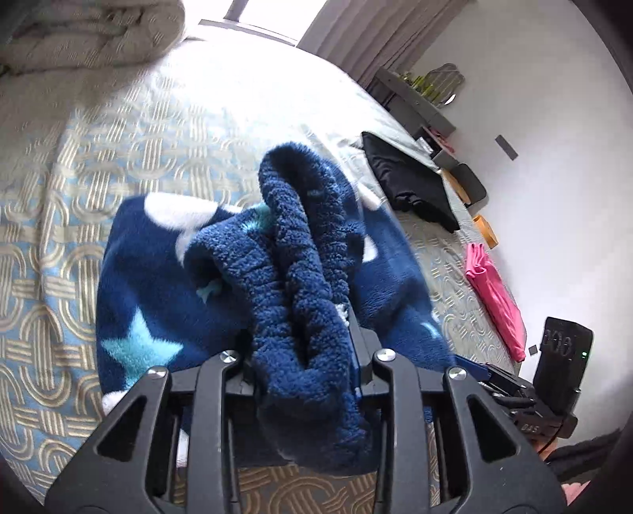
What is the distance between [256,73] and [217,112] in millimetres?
314

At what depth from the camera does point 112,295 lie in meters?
0.11

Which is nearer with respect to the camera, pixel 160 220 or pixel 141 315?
pixel 141 315

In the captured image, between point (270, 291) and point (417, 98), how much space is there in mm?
2409

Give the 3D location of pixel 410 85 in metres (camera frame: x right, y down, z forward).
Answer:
(1.083, -1.728, 1.950)

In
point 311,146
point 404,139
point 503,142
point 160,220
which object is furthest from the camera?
point 503,142

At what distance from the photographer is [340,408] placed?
0.07m

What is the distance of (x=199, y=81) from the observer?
0.39 metres

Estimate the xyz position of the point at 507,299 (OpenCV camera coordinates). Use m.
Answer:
(0.545, 0.132, 0.487)

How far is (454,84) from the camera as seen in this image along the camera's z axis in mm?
1674

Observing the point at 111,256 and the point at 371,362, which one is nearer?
the point at 371,362

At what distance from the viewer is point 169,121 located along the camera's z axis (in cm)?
28.9

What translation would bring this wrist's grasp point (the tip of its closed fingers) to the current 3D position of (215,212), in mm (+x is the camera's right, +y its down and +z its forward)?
(-71, -65, 49)

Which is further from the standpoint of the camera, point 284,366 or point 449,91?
point 449,91

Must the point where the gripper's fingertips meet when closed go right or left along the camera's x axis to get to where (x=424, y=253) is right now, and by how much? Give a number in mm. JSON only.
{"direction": "right", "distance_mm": 209}

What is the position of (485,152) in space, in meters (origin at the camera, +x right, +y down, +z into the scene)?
(1.608, -0.890, 1.632)

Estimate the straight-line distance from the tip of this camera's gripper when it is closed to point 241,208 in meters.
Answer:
0.18

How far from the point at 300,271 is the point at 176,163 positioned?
0.26 meters

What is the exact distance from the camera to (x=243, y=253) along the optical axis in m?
0.10

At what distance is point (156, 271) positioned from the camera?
13.7cm

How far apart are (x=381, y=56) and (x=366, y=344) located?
2801 millimetres

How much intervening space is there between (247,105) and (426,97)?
230.9 cm

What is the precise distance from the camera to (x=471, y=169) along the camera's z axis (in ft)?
5.83

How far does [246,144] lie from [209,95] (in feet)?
0.55

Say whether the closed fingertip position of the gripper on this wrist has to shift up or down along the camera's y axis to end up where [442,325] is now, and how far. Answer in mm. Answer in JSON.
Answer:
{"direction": "down", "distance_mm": 78}

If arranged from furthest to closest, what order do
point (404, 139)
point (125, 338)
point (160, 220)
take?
point (404, 139)
point (160, 220)
point (125, 338)

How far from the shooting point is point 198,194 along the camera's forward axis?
251 mm
